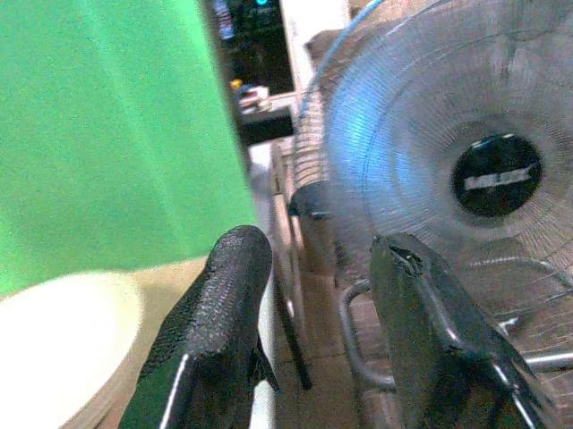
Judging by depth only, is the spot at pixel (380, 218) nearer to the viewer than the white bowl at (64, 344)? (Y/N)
N
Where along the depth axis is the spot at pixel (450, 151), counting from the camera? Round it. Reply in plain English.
The distance from the camera to the spot at pixel (450, 151) is 36 centimeters.
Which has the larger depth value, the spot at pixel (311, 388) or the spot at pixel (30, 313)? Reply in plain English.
Out of the spot at pixel (311, 388) and the spot at pixel (30, 313), the one further from the camera is the spot at pixel (311, 388).
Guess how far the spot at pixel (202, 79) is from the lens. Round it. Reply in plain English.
Along the camera's viewing axis, the spot at pixel (202, 79) is 28 centimeters out.
